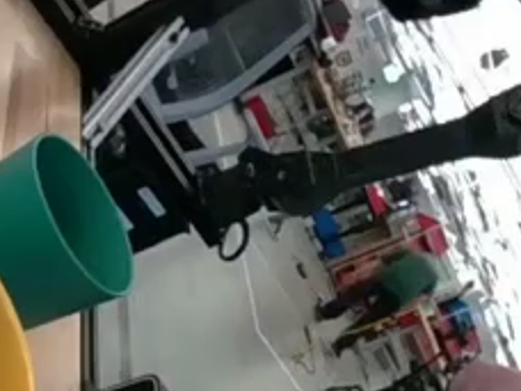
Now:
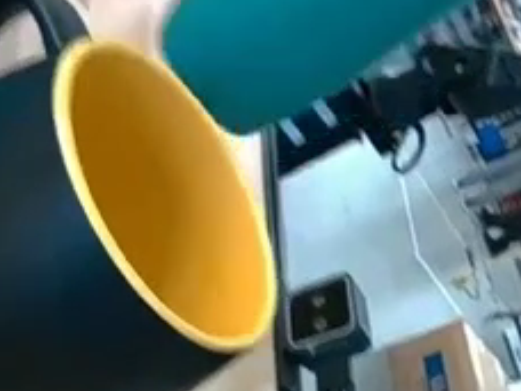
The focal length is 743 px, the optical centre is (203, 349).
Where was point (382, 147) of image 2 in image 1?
[210, 240]
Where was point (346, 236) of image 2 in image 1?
[190, 315]
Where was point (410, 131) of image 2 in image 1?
[234, 228]
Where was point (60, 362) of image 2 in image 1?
out of view
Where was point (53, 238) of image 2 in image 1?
out of view
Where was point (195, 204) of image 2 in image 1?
out of view
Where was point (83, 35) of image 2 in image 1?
out of view
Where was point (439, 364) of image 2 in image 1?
out of view
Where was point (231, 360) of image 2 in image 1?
out of view
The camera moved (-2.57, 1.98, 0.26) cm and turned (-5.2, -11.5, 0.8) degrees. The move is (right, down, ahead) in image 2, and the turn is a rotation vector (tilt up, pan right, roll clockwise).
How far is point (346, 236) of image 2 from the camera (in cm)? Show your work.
Match in image 1: (190, 315)
Lens distortion: small
Without the rotation = (190, 315) rotated by (5.2, 11.5, -0.8) degrees = (340, 245)
Parallax in y = 245 - 236 = 9 px, too small to triangulate
Depth by eye ≈ 340.8 cm
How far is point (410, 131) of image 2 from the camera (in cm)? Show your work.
Match in image 1: (234, 228)
Lens distortion: small
Without the rotation = (234, 228) rotated by (5.2, 11.5, -0.8) degrees = (387, 151)
Parallax in x = 387 - 410 = -23 px
Pixels from centre = 387 - 203 = 184 px
Depth = (focal length × move right - pixels from centre × move ahead) / parallax = (743 × (-2.57) - 184 × 0.26) / (-23) = (-1909.51 - 47.84) / (-23) = -1957.35 / (-23) = 85.1 cm
